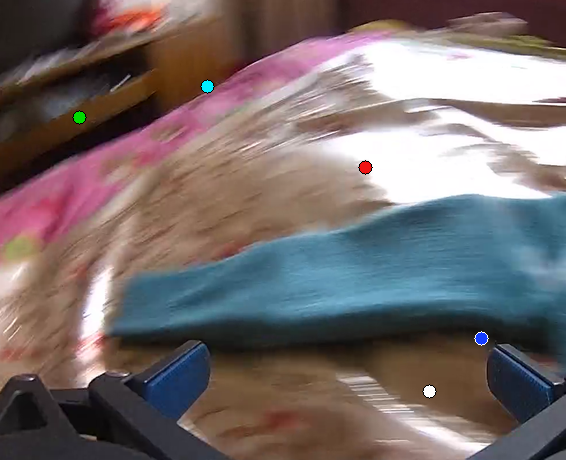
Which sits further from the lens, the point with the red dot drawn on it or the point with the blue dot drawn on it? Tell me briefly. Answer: Probably the point with the red dot drawn on it.
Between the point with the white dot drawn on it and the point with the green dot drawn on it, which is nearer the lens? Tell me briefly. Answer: The point with the white dot drawn on it is closest.
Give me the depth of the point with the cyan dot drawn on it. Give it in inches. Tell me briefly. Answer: Roughly 56.9 inches.
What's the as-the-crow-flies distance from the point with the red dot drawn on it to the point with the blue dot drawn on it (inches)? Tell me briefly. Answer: 9.5 inches or so.
